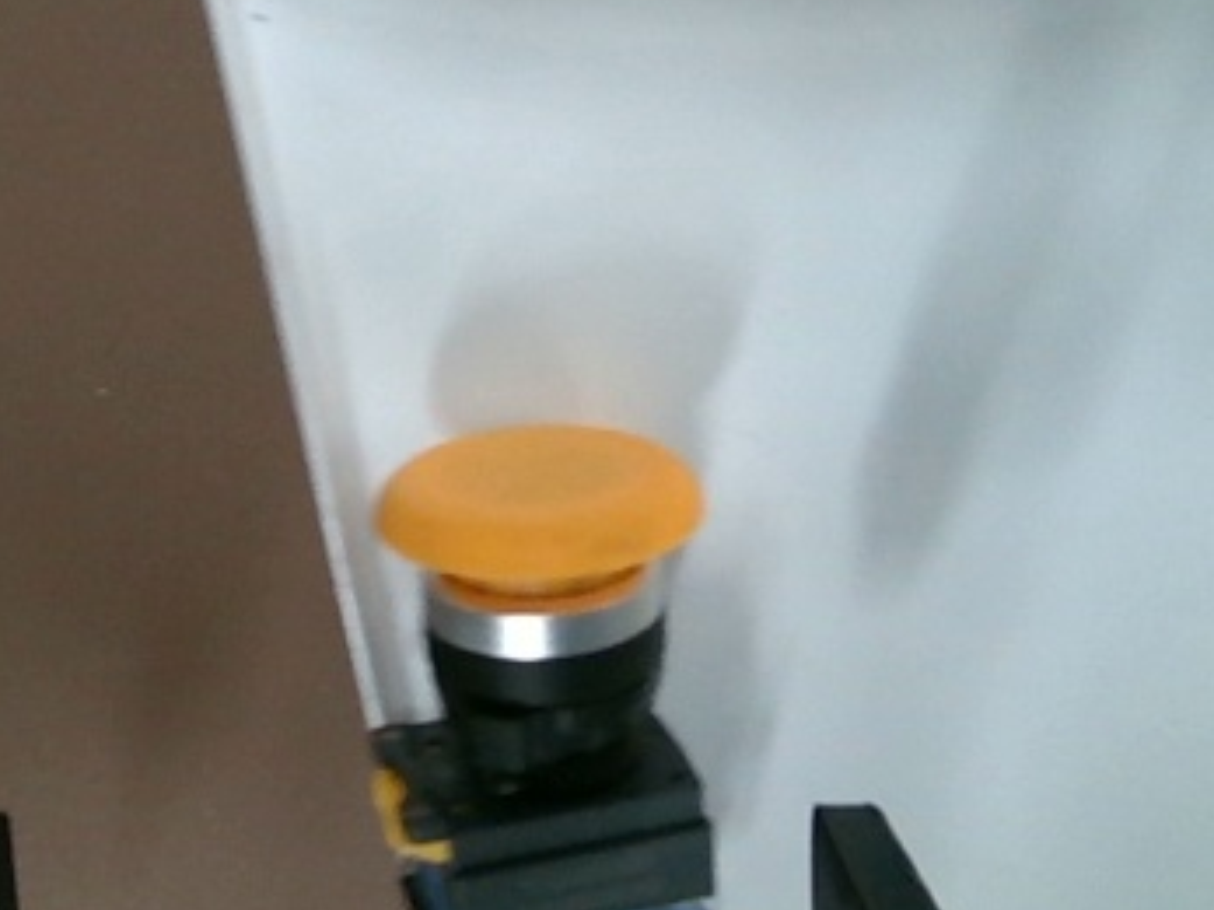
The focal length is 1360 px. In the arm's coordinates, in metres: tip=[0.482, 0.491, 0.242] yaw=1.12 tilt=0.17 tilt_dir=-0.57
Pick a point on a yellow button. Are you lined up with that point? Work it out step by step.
Yellow button: at (547, 705)
Where the gripper would land: (415, 834)
Error right in the image ≈ 0.015 m
Error up in the image ≈ 0.019 m
Image right, in the arm's axes = (cos(yaw), sin(yaw)) = (cos(1.12), sin(1.12)) = (0.436, 0.900)
Image up, in the arm's axes = (-sin(yaw), cos(yaw)) = (-0.900, 0.436)
Move = error right · image right + error up · image up = 0.015 · (0.436, 0.900) + 0.019 · (-0.900, 0.436) = (-0.011, 0.022) m
Target = tip + move = (0.482, 0.491) + (-0.011, 0.022) = (0.471, 0.513) m
Distance to move = √((-0.011)² + 0.022²) = 0.025 m
Lined up (within 0.02 m)? 0.025 ≥ 0.02, so no
